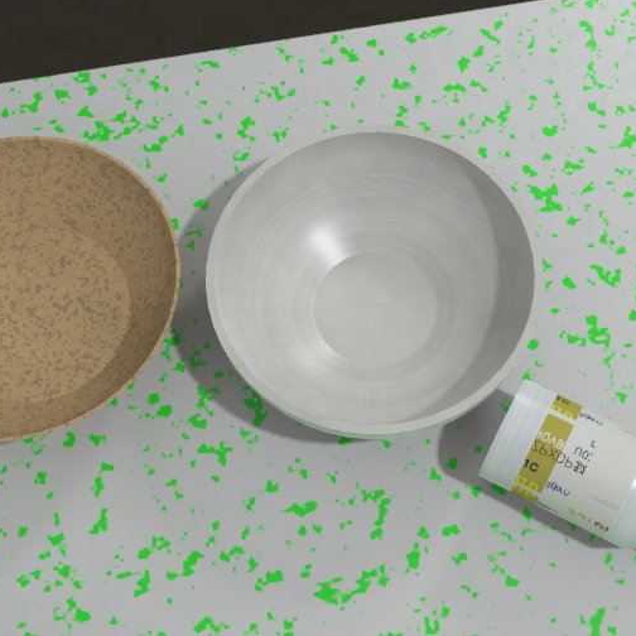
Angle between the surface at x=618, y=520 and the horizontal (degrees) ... 52 degrees
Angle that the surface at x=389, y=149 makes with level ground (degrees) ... 73 degrees
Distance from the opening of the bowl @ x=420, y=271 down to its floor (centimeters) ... 4.2 cm
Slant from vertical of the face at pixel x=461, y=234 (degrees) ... 58 degrees
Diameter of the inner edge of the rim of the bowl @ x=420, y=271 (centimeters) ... 13.9 cm
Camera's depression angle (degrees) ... 68 degrees
